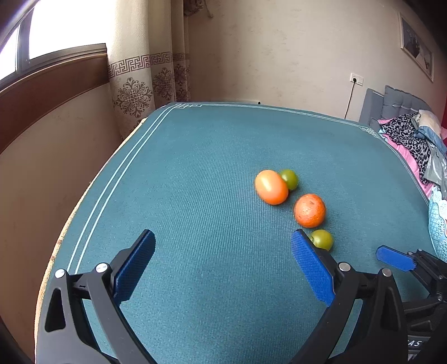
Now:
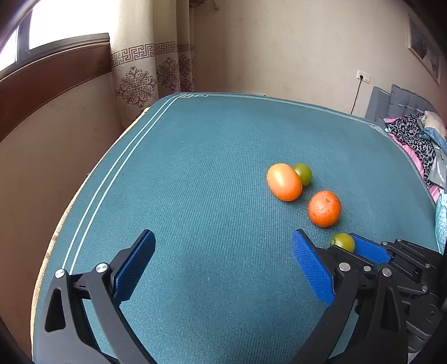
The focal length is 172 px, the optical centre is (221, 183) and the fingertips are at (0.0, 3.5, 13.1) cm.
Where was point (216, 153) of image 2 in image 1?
[209, 162]
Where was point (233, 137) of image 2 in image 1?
[225, 146]
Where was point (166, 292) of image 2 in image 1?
[164, 288]
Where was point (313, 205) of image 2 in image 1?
[298, 207]
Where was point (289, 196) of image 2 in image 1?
[276, 200]
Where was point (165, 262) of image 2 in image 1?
[163, 261]
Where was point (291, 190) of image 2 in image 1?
[278, 194]
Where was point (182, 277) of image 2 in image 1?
[178, 274]
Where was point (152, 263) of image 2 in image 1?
[152, 262]
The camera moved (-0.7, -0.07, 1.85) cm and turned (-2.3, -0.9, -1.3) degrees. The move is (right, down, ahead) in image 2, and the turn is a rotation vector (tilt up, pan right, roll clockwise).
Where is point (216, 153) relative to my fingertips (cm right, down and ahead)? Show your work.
Match in image 1: (209, 162)
Lens distortion: small
With the camera's turn undone = (209, 162) rotated by (2.3, 0.9, 1.3) degrees = (212, 155)
Parallax in x = 212 - 216 = -4 px, too small to triangulate
Estimated depth ≈ 24.1 cm
Right of the camera = (x - centre x) · depth / focal length = (216 - 221) · 24.1 / 172 = -0.7 cm
Down from the camera = (y - centre y) · depth / focal length = (153 - 183) · 24.1 / 172 = -4.2 cm
From the fingertips = (right, down, depth) - fingertips = (-0.7, -4.2, 24.1) - (0.0, 3.5, 13.1) = (-0.7, -7.7, 11.0) cm
Between the fingers? no
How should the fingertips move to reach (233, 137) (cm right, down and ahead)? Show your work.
Match in image 1: (225, 146)
Lens distortion: small
With the camera's turn undone = (225, 146) rotated by (2.3, 0.9, 1.3) degrees = (229, 139)
Parallax in x = 229 - 233 = -4 px, too small to triangulate
Estimated depth ≈ 27.1 cm
Right of the camera ≈ 2.0 cm
Down from the camera ≈ -7.5 cm
From the fingertips = (right, down, depth) - fingertips = (2.0, -7.5, 27.1) - (0.0, 3.5, 13.1) = (2.0, -11.0, 14.0) cm
Between the fingers? no
